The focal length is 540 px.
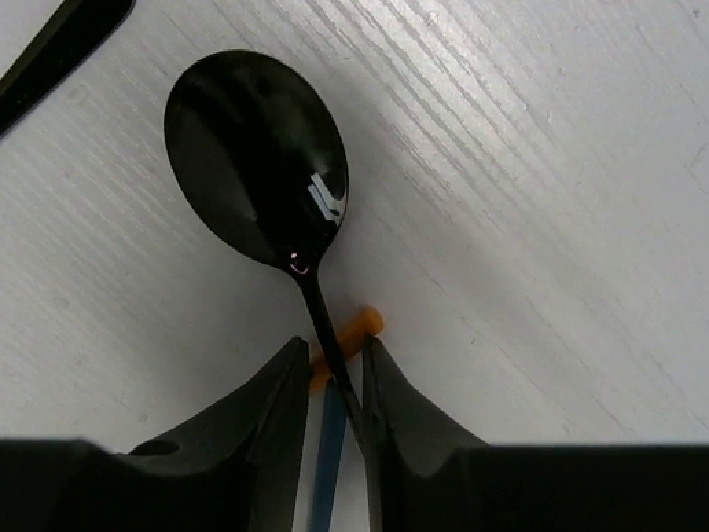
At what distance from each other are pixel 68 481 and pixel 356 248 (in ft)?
0.374

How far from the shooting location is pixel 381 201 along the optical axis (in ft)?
0.458

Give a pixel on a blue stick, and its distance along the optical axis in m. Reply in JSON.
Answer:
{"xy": [327, 501], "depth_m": 0.168}

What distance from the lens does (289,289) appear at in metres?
0.146

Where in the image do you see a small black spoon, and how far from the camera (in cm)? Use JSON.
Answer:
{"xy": [259, 157], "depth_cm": 11.7}

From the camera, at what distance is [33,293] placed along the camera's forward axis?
0.474 ft

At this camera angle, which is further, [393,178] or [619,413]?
[619,413]

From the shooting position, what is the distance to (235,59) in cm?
11.4

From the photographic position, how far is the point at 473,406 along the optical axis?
159 millimetres

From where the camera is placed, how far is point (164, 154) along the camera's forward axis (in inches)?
5.29

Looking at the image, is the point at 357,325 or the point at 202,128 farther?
the point at 357,325

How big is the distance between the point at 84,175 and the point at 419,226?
0.086 meters

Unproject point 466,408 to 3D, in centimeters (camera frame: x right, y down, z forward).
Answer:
(3.4, 4.3, 15.9)

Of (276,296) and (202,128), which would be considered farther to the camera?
(276,296)

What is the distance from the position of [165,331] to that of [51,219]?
0.041 meters

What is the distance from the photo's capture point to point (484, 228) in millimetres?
143

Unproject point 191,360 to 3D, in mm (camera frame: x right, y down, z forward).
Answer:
(-46, 27, 152)

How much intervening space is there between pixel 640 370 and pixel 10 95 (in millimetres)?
183

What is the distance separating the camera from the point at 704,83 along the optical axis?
0.133m
